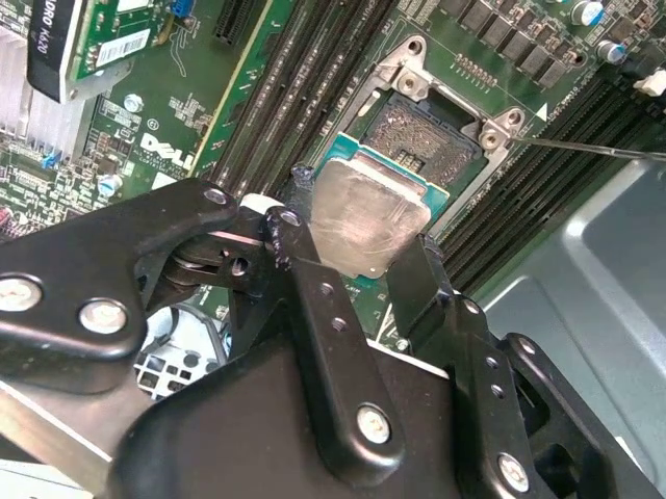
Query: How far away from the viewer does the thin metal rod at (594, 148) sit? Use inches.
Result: 5.7
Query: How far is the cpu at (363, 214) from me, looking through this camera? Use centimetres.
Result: 14.4
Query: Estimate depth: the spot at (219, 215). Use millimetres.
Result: 99
